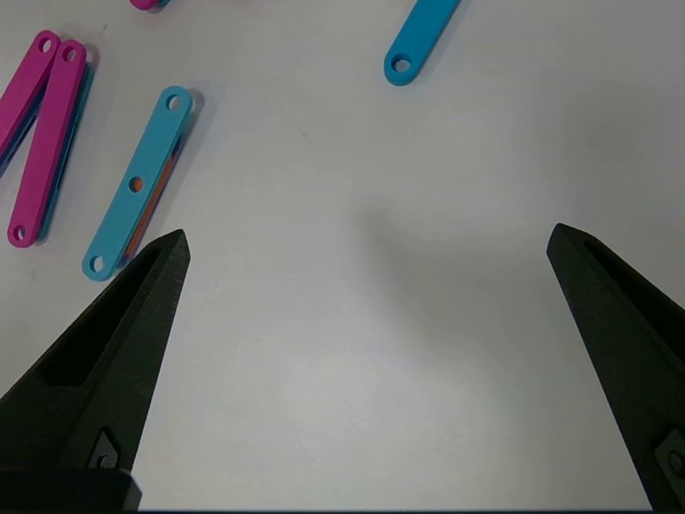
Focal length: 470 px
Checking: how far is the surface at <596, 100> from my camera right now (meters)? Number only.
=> 0.221
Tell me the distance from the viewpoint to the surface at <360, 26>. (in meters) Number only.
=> 0.251
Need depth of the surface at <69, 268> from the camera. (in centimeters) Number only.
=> 28.1
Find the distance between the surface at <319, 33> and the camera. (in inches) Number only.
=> 10.1
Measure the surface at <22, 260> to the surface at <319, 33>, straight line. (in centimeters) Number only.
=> 22.8
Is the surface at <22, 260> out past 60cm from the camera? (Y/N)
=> N
